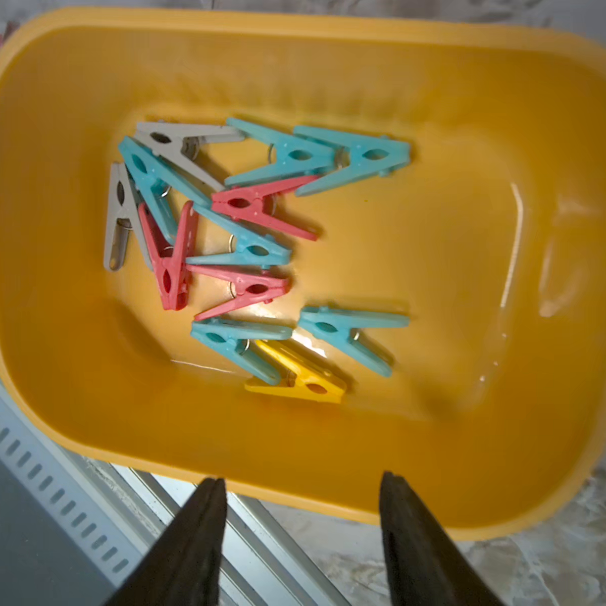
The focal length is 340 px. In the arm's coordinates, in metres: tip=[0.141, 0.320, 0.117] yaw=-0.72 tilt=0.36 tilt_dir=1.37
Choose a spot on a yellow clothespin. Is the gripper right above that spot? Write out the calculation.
Yellow clothespin: pixel (313, 382)
Spot straight below the gripper: (338, 372)
Gap right in the picture ≈ -0.012 m
Gap up in the picture ≈ -0.004 m
Picture right, in the arm's axes = (cos(yaw), sin(yaw)) = (cos(-0.72), sin(-0.72)) = (0.752, -0.659)
Picture up, in the arm's axes = (-sin(yaw), cos(yaw)) = (0.659, 0.752)
Move = gap right × picture right + gap up × picture up = -0.012 × (0.752, -0.659) + (-0.004) × (0.659, 0.752) = (-0.012, 0.005) m
New position = tip + move = (0.141, 0.320) + (-0.012, 0.005) = (0.129, 0.325) m
Distance to move = √((-0.012)² + 0.005²) = 0.013 m
Lined up (within 0.02 m)? 0.013 < 0.02, so yes
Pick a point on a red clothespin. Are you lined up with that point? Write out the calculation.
Red clothespin: pixel (242, 203)
Spot straight below the gripper: (338, 372)
Gap right in the picture ≈ -0.051 m
Gap up in the picture ≈ 0.084 m
Picture right, in the arm's axes = (cos(yaw), sin(yaw)) = (cos(-0.72), sin(-0.72)) = (0.752, -0.659)
Picture up, in the arm's axes = (-sin(yaw), cos(yaw)) = (0.659, 0.752)
Move = gap right × picture right + gap up × picture up = -0.051 × (0.752, -0.659) + 0.084 × (0.659, 0.752) = (0.017, 0.097) m
New position = tip + move = (0.141, 0.320) + (0.017, 0.097) = (0.158, 0.417) m
Distance to move = √(0.017² + 0.097²) = 0.098 m
Lined up (within 0.02 m)? 0.098 ≥ 0.02, so no
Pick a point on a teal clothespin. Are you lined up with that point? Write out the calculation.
Teal clothespin: pixel (225, 335)
Spot straight below the gripper: (338, 372)
Gap right in the picture ≈ -0.060 m
Gap up in the picture ≈ 0.019 m
Picture right, in the arm's axes = (cos(yaw), sin(yaw)) = (cos(-0.72), sin(-0.72)) = (0.752, -0.659)
Picture up, in the arm's axes = (-sin(yaw), cos(yaw)) = (0.659, 0.752)
Move = gap right × picture right + gap up × picture up = -0.060 × (0.752, -0.659) + 0.019 × (0.659, 0.752) = (-0.033, 0.054) m
New position = tip + move = (0.141, 0.320) + (-0.033, 0.054) = (0.108, 0.374) m
Distance to move = √((-0.033)² + 0.054²) = 0.063 m
Lined up (within 0.02 m)? 0.063 ≥ 0.02, so no
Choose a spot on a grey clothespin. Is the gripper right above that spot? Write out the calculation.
Grey clothespin: pixel (168, 140)
Spot straight below the gripper: (338, 372)
Gap right in the picture ≈ -0.090 m
Gap up in the picture ≈ 0.114 m
Picture right, in the arm's axes = (cos(yaw), sin(yaw)) = (cos(-0.72), sin(-0.72)) = (0.752, -0.659)
Picture up, in the arm's axes = (-sin(yaw), cos(yaw)) = (0.659, 0.752)
Move = gap right × picture right + gap up × picture up = -0.090 × (0.752, -0.659) + 0.114 × (0.659, 0.752) = (0.007, 0.145) m
New position = tip + move = (0.141, 0.320) + (0.007, 0.145) = (0.148, 0.465) m
Distance to move = √(0.007² + 0.145²) = 0.145 m
Lined up (within 0.02 m)? 0.145 ≥ 0.02, so no
